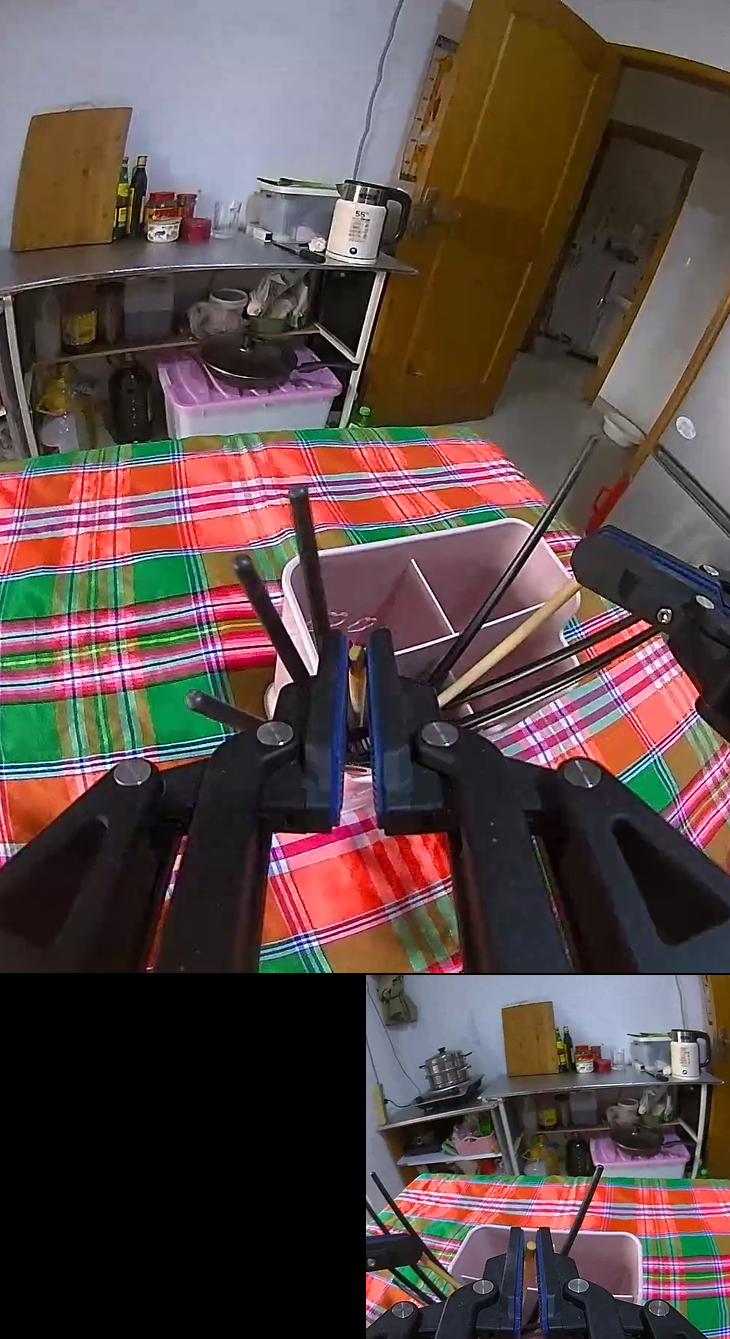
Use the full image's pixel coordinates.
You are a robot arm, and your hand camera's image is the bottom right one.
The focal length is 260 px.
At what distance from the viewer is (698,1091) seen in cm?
116.4

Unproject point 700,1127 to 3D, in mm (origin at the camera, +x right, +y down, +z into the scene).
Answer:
(796, -162, 1176)

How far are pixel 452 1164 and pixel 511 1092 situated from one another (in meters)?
0.682

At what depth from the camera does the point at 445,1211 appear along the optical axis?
0.482m

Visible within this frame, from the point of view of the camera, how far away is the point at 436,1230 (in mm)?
415

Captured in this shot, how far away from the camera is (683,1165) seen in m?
1.240

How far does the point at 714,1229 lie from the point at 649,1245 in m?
0.118

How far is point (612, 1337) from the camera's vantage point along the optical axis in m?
0.055

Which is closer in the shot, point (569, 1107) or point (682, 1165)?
point (682, 1165)

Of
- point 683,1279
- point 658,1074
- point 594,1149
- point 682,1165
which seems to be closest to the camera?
point 683,1279

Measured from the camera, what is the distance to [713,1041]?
104.8 cm

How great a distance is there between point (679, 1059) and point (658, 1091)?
0.316 m

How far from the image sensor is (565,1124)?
1.568m

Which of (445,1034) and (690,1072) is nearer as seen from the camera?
(690,1072)

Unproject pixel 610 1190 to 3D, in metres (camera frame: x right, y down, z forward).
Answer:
(0.118, 0.063, 0.477)

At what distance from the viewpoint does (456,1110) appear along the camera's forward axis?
1.178 metres

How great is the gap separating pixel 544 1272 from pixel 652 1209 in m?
0.382

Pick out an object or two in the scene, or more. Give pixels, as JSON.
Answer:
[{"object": "wooden stick", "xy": [530, 1258]}]
